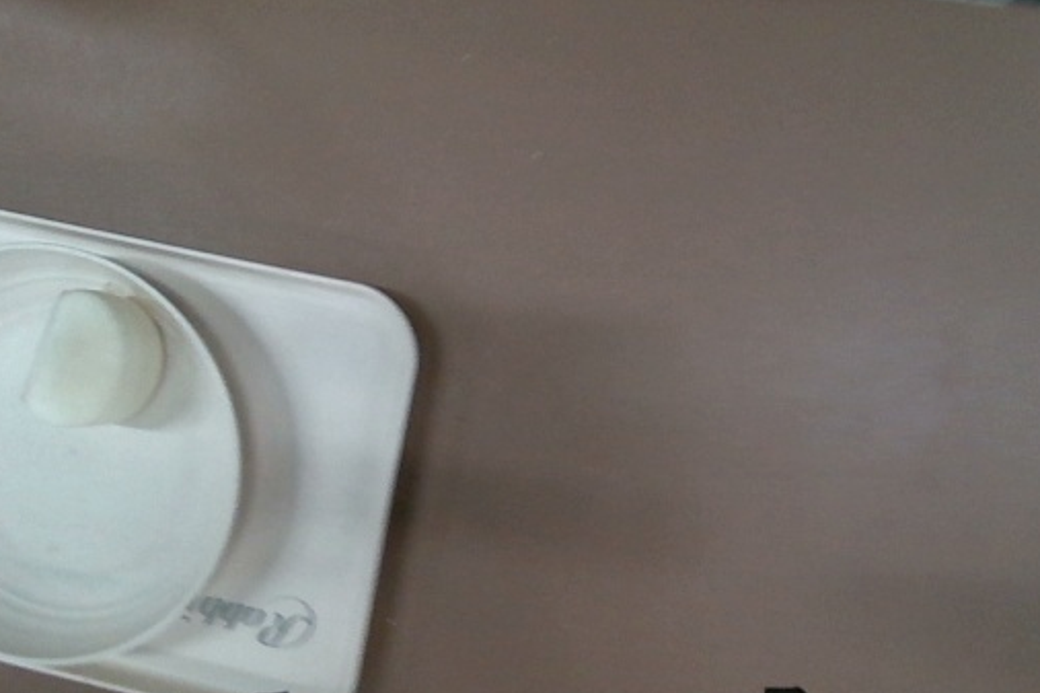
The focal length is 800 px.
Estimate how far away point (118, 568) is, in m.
0.394
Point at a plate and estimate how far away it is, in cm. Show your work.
Pixel: (68, 539)
Endpoints: (80, 251), (80, 661)
Span in pixels = 661 - 251 = 410 px
Real span: about 20.3 cm
Distance = focal length * real span / span in pixels = 800 * 20.3 / 410 = 39.6 cm
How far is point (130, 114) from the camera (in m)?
0.386
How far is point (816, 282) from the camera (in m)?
0.357
